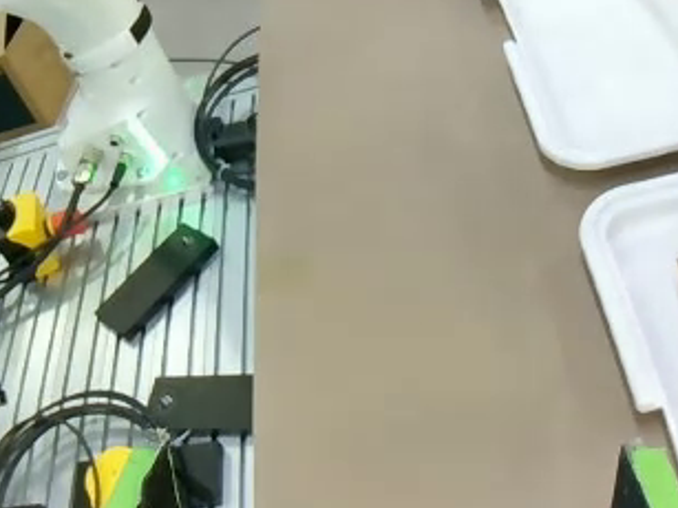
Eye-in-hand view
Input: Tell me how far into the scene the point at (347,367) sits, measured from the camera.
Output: 56.7 cm
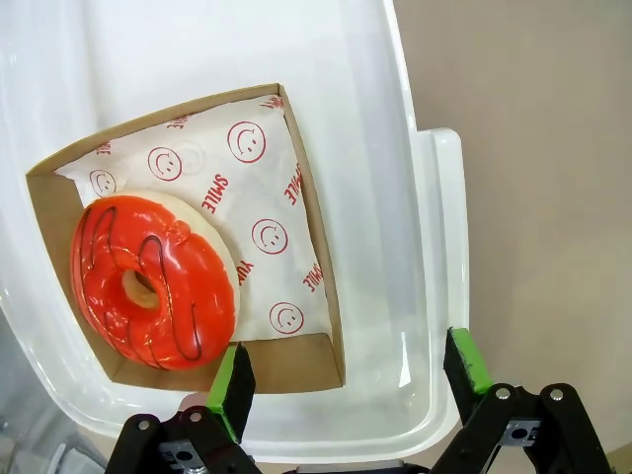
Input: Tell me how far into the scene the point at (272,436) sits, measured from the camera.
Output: 19.4 cm
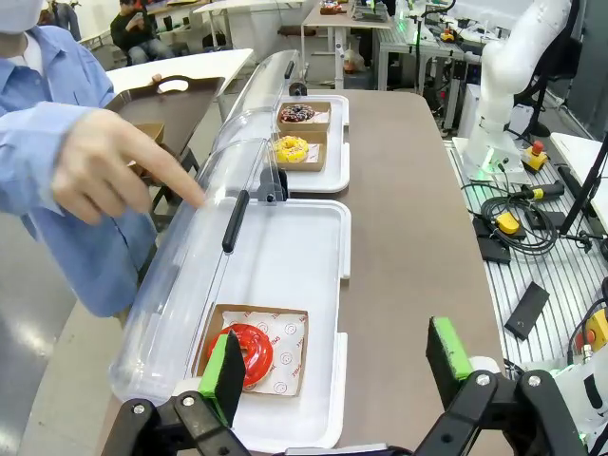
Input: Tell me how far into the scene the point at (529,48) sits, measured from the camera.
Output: 64.4 cm
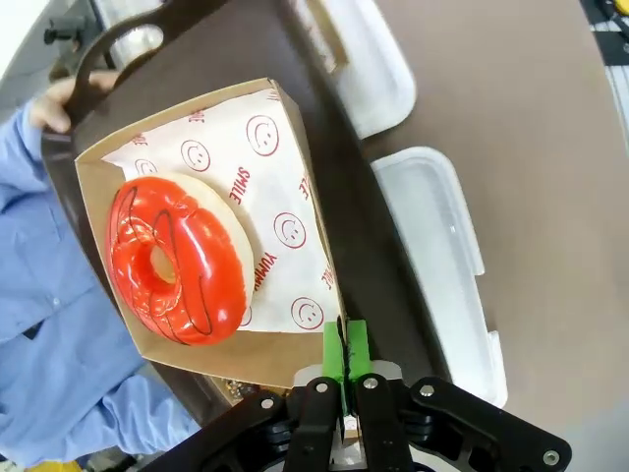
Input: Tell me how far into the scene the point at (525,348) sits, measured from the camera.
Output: 46.6 cm
